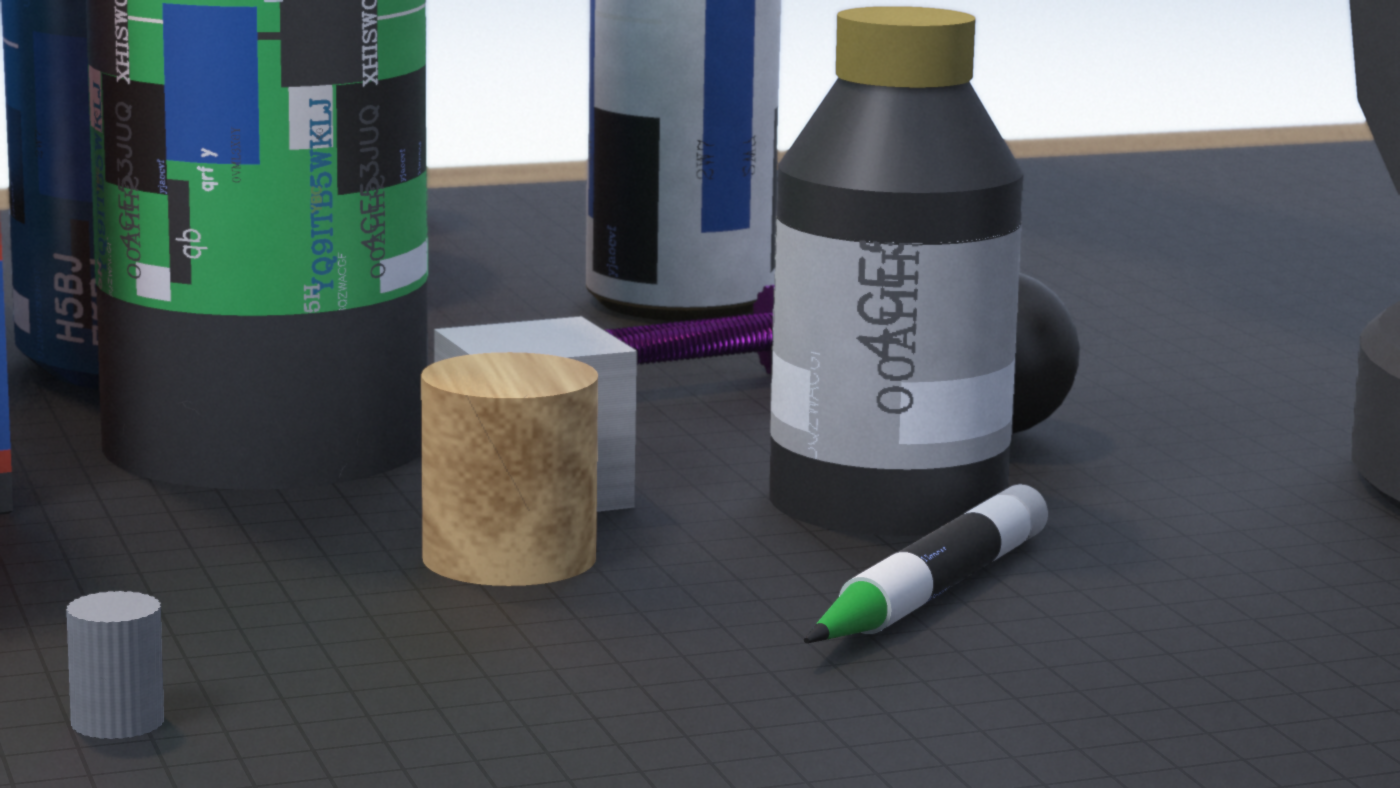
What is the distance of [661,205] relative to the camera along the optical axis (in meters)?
0.817

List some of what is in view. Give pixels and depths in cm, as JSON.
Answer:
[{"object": "cap", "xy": [115, 664], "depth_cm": 52.7}, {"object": "marker", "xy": [933, 564], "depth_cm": 60.2}]

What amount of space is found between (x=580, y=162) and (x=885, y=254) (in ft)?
16.309

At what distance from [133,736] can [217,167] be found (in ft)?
0.537

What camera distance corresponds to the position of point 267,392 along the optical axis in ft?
2.188

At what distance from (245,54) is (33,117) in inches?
4.29

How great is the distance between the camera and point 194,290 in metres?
0.661

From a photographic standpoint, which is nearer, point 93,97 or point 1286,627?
point 1286,627

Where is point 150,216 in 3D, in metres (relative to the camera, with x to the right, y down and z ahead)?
(-0.120, -0.039, 0.661)

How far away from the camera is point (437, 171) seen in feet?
17.957

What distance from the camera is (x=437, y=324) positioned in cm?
82.0

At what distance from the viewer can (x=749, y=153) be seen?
0.820 metres

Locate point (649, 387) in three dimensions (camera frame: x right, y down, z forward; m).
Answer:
(-0.013, -0.002, 0.762)

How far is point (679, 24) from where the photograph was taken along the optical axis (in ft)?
2.635

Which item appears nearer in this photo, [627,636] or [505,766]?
[505,766]

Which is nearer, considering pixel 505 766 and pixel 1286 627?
pixel 505 766

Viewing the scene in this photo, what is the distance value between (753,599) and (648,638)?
3.2 centimetres

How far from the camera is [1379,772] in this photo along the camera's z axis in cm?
52.7
